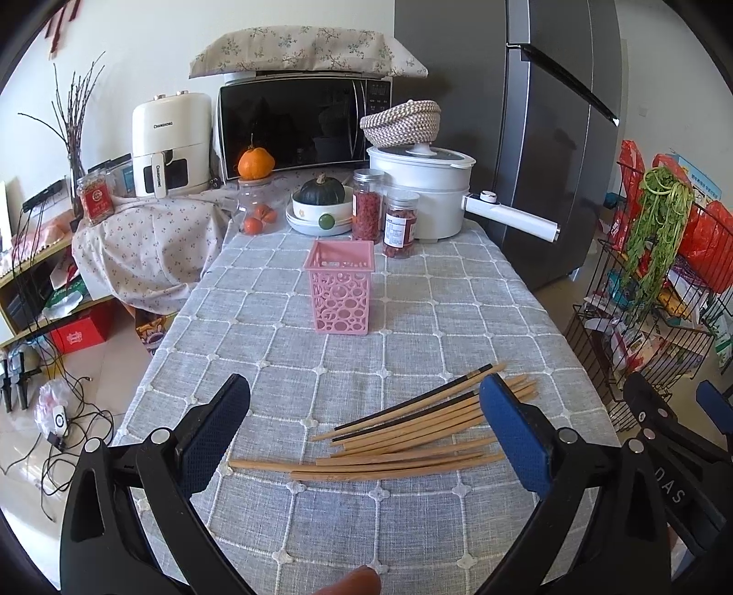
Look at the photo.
[INFO] nearer the camera, the grey checked tablecloth at (x=412, y=330) or the microwave at (x=304, y=123): the grey checked tablecloth
[INFO] the squash at (x=321, y=192) distance from lens: 56.4 cm
[INFO] the empty pink perforated holder at (x=341, y=285)/the white pot at (x=425, y=192) farther from lens: the white pot
